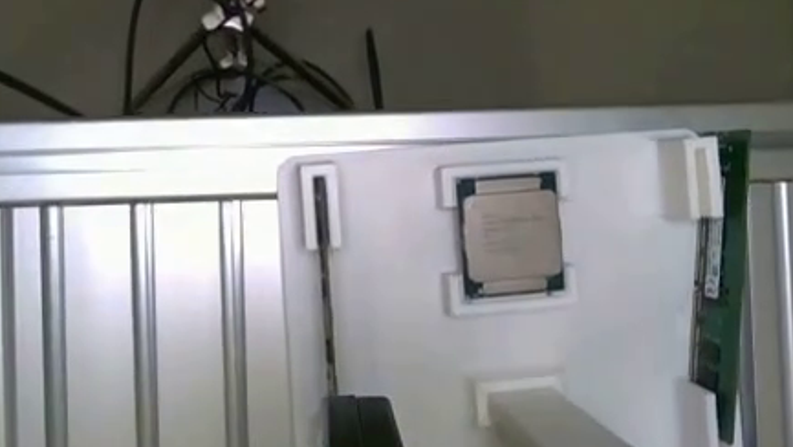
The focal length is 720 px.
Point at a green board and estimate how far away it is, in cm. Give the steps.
Location: (722, 240)
Edges: (714, 394), (728, 134)
Span in pixels = √((728 - 714)² + (394 - 134)²) = 260 px
Actual span ≈ 11.2 cm
Depth = focal length × actual span / span in pixels = 720 × 11.2 / 260 = 31.0 cm
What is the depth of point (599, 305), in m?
0.321
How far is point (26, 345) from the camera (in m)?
0.311
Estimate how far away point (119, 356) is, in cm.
31.4
